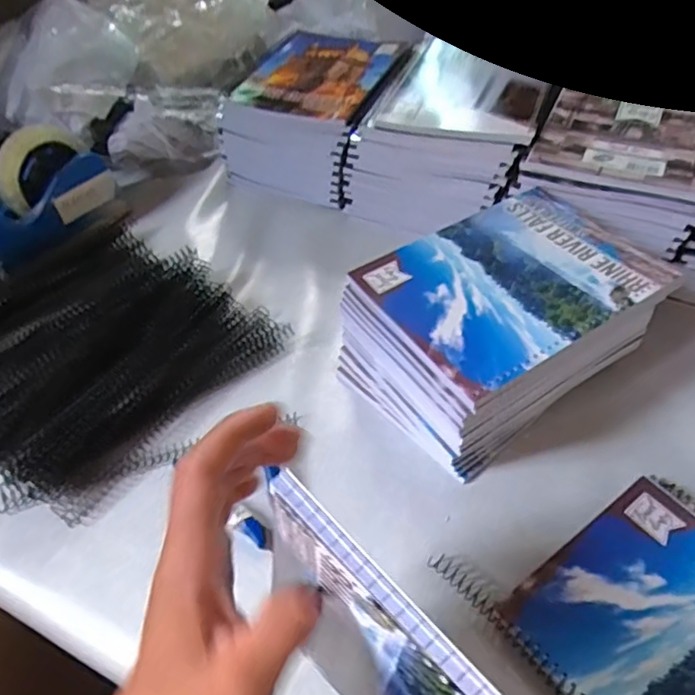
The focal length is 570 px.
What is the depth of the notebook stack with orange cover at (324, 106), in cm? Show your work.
Edge pixels: (337, 36), (270, 187)
Actual size ≈ 19.4 cm
Apparent size = √((337 - 270)² + (187 - 36)²) = 165 px
Depth = focal length × actual size / apparent size = 570 × 19.4 / 165 = 67.0 cm
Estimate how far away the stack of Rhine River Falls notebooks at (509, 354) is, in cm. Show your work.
Edge pixels: (372, 405), (597, 226)
Actual size ≈ 22.8 cm
Apparent size = √((597 - 372)² + (405 - 226)²) = 288 px
Depth = focal length × actual size / apparent size = 570 × 22.8 / 288 = 45.1 cm
